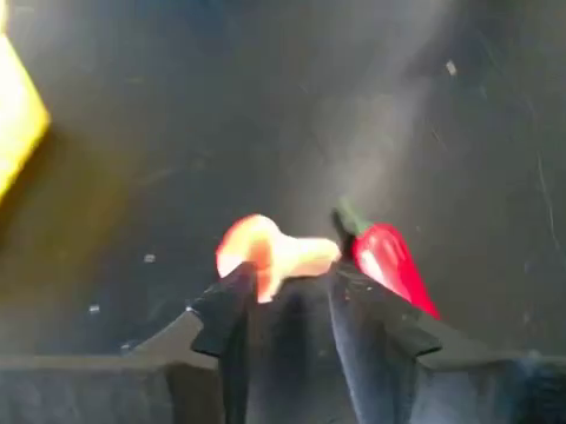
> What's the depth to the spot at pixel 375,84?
0.150m
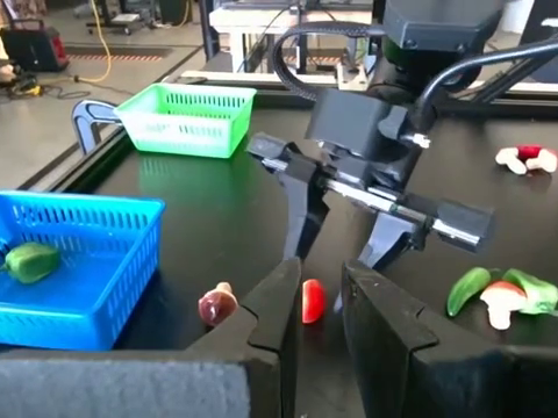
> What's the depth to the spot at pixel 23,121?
2.858m
